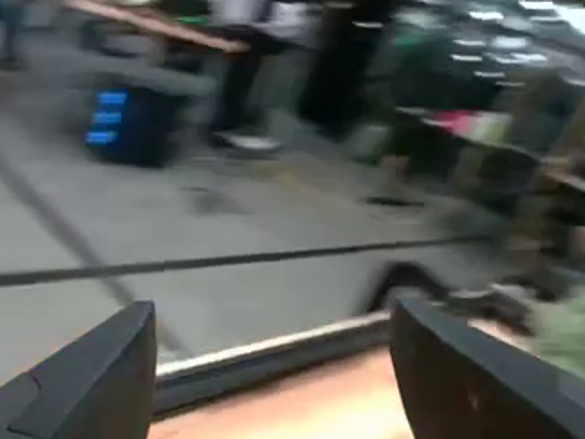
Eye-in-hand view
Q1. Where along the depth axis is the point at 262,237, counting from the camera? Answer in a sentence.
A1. Measured from the camera, the point at 262,237 is 333.6 cm away.

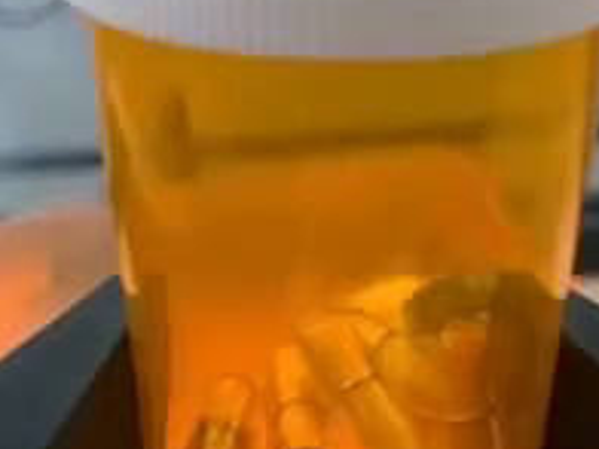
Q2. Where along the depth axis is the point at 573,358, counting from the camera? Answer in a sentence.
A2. Measured from the camera, the point at 573,358 is 8.9 cm away.

